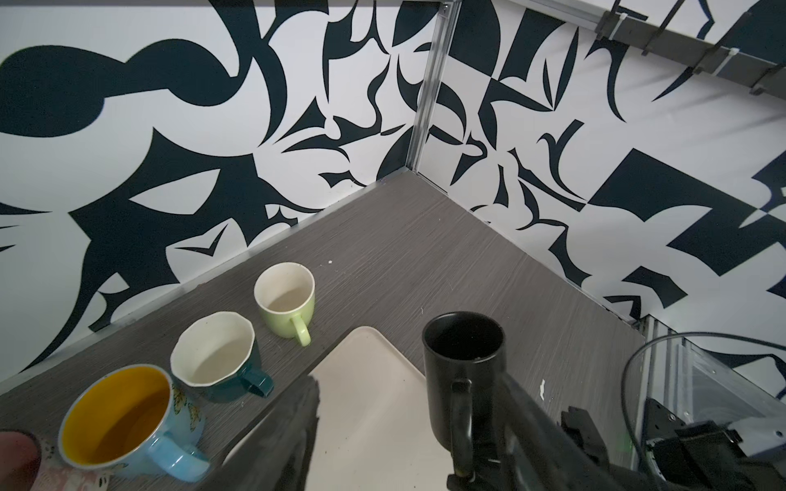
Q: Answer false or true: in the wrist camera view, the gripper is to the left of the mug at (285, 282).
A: false
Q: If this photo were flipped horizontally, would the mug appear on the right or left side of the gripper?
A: right
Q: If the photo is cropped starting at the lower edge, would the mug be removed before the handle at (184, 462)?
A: no
